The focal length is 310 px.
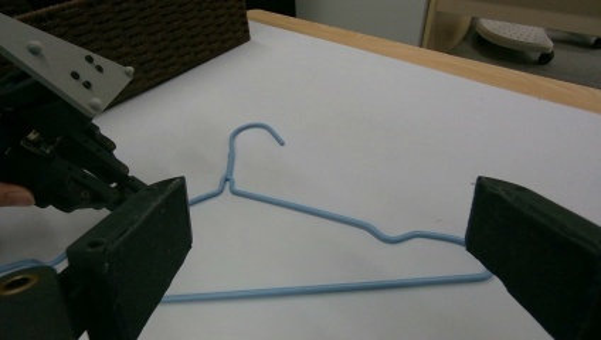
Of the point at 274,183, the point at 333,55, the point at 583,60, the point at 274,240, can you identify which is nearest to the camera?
the point at 274,240

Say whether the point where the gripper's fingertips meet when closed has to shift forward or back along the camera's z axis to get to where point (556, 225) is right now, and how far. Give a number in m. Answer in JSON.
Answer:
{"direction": "back", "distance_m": 0.046}

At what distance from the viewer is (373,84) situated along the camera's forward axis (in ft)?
1.28

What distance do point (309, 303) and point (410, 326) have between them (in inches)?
2.50

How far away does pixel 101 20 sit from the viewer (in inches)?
14.09

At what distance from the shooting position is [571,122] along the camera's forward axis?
12.08 inches

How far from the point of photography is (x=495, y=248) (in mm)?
84

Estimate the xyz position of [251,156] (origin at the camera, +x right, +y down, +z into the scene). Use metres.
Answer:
(-0.049, -0.013, 0.314)

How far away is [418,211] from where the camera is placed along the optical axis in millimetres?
247

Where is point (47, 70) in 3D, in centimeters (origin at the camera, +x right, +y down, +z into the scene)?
(-13.4, -5.3, 16.2)

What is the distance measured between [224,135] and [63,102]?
169 mm

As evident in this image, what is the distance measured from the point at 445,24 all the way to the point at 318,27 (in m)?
1.13

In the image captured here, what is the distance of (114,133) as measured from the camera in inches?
14.31

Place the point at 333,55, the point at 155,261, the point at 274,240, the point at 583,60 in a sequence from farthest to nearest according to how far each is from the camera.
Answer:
the point at 583,60
the point at 333,55
the point at 274,240
the point at 155,261

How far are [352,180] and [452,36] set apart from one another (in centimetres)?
160.6

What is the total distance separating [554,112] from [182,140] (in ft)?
1.31

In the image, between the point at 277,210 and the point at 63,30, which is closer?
the point at 277,210

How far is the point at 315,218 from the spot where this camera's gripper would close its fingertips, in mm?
143

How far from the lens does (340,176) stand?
0.28 meters

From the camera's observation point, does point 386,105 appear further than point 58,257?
Yes

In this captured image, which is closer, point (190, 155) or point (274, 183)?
point (274, 183)

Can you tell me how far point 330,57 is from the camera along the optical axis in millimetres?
454

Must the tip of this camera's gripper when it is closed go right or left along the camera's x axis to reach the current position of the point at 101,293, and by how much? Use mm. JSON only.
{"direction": "left", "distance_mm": 47}

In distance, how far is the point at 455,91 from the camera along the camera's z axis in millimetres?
364

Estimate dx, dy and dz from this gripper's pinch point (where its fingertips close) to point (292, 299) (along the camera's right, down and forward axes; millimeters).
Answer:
(-14, 81, 94)

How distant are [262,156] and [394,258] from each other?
159 millimetres

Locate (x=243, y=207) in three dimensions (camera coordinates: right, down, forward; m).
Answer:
(-0.049, 0.033, 0.267)
